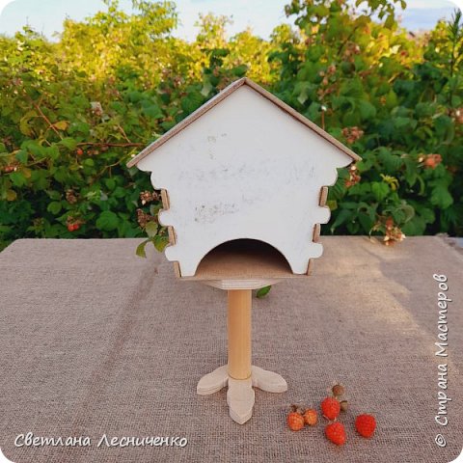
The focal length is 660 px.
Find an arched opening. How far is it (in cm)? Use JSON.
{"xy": [244, 260], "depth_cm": 55.4}
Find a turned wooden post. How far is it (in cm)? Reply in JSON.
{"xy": [239, 333], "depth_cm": 58.0}
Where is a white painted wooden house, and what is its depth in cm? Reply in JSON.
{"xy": [243, 177], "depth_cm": 50.0}
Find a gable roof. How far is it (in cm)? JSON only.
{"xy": [220, 98], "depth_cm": 47.0}
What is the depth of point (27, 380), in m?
0.614
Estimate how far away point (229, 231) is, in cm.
51.5
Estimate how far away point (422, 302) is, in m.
0.745
